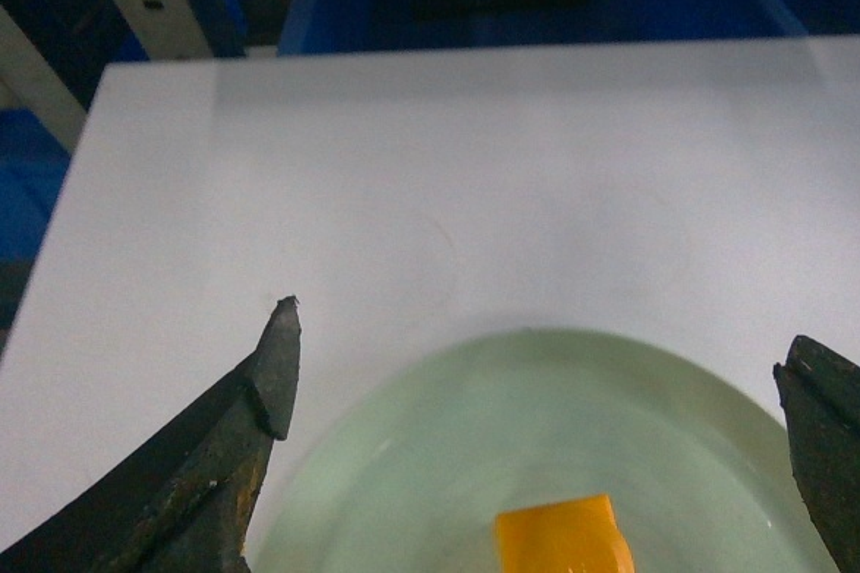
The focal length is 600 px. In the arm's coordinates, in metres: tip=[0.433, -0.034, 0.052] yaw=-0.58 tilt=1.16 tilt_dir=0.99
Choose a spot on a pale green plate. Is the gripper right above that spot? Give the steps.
Pale green plate: at (532, 418)
Going straight down, the gripper lands at: (516, 500)
Error right in the image ≈ 0.006 m
Error up in the image ≈ 0.025 m
Image right, in the arm's axes = (cos(yaw), sin(yaw)) = (cos(-0.58), sin(-0.58)) = (0.836, -0.548)
Image up, in the arm's axes = (-sin(yaw), cos(yaw)) = (0.548, 0.836)
Move = error right · image right + error up · image up = 0.006 · (0.836, -0.548) + 0.025 · (0.548, 0.836) = (0.019, 0.018) m
Target = tip + move = (0.433, -0.034) + (0.019, 0.018) = (0.452, -0.016) m
Distance to move = √(0.019² + 0.018²) = 0.026 m
Lined up (within 0.02 m)? 0.026 ≥ 0.02, so no
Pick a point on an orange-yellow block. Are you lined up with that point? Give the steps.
Orange-yellow block: at (561, 537)
Going straight down, the gripper lands at: (516, 500)
Error right in the image ≈ 0.008 m
Error up in the image ≈ -0.018 m
Image right, in the arm's axes = (cos(yaw), sin(yaw)) = (cos(-0.58), sin(-0.58)) = (0.836, -0.548)
Image up, in the arm's axes = (-sin(yaw), cos(yaw)) = (0.548, 0.836)
Move = error right · image right + error up · image up = 0.008 · (0.836, -0.548) + (-0.018) · (0.548, 0.836) = (-0.003, -0.019) m
Target = tip + move = (0.433, -0.034) + (-0.003, -0.019) = (0.430, -0.053) m
Distance to move = √((-0.003)² + (-0.019)²) = 0.019 m
Lined up (within 0.02 m)? 0.019 < 0.02, so yes
